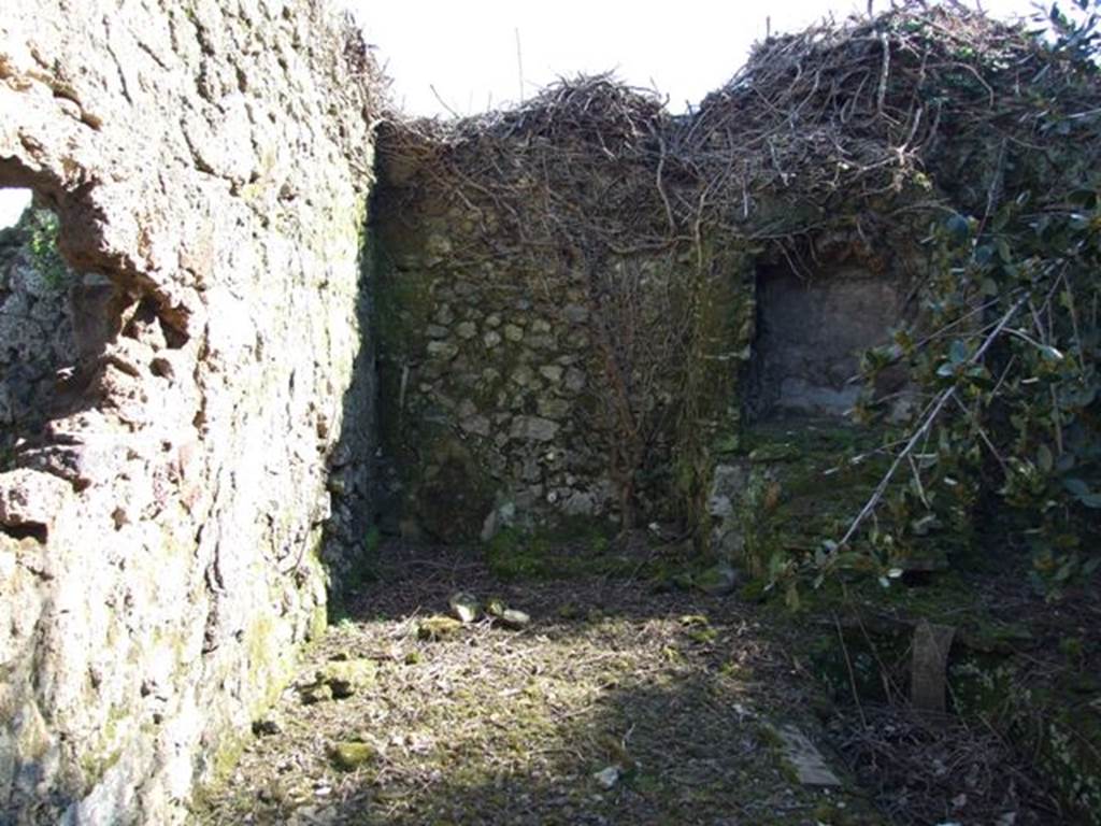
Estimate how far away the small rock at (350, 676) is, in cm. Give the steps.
Edges: (316, 675), (375, 675)
Real span ≈ 22.8 cm
Apparent span = 375 − 316 = 59 px
Focal length ≈ 920 px
Distance from the camera = focal length × real span ÷ apparent span = 920 × 22.8 ÷ 59 = 355.5 cm
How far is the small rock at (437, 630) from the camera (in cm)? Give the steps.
Edges: (417, 628), (463, 628)
Real span ≈ 20.2 cm
Apparent span = 463 − 417 = 46 px
Distance from the camera = focal length × real span ÷ apparent span = 920 × 20.2 ÷ 46 = 404.0 cm
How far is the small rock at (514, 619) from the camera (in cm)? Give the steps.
Edges: (498, 616), (531, 623)
Real span ≈ 15.4 cm
Apparent span = √((531 − 498)² + (623 − 616)²) = 34 px
Distance from the camera = focal length × real span ÷ apparent span = 920 × 15.4 ÷ 34 = 416.7 cm
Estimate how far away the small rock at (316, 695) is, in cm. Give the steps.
Edges: (300, 696), (332, 691)
Real span ≈ 12.3 cm
Apparent span = √((332 − 300)² + (696 − 691)²) = 32 px
Distance from the camera = focal length × real span ÷ apparent span = 920 × 12.3 ÷ 32 = 353.6 cm
